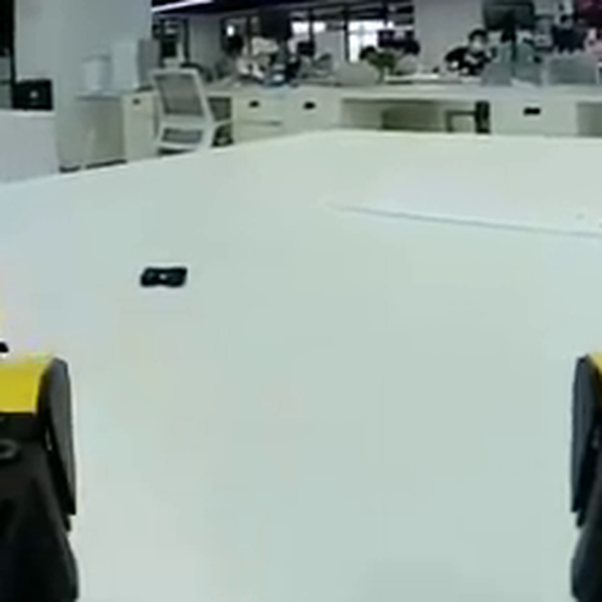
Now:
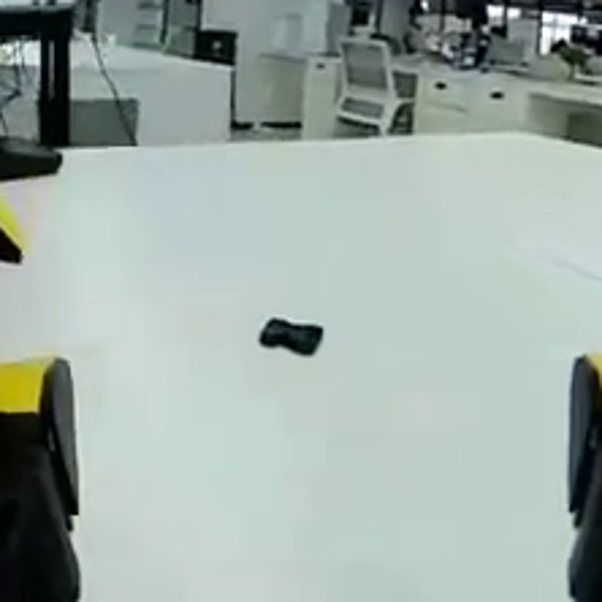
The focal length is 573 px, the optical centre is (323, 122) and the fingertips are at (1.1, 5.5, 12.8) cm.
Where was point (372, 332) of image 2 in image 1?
[260, 299]
